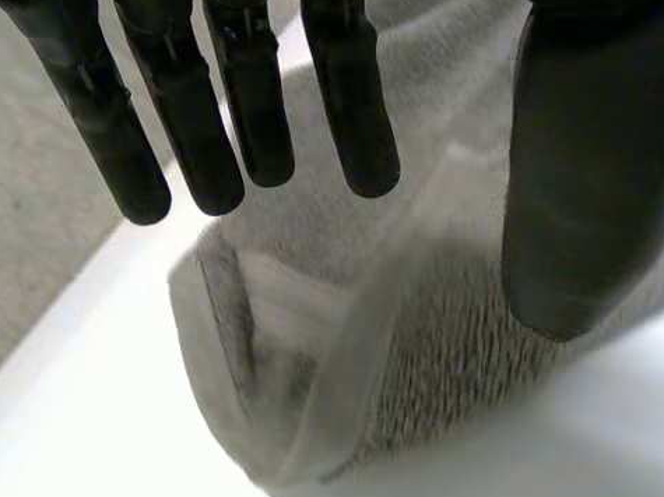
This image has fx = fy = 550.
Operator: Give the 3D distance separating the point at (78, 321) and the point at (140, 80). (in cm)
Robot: 31.0
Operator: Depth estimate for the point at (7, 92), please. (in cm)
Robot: 60.4
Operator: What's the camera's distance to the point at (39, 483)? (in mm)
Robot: 378
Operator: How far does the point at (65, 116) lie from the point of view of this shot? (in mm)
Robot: 637
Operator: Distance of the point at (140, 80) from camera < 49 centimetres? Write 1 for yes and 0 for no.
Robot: 0
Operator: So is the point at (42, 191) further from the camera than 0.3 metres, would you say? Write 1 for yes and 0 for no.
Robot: 1
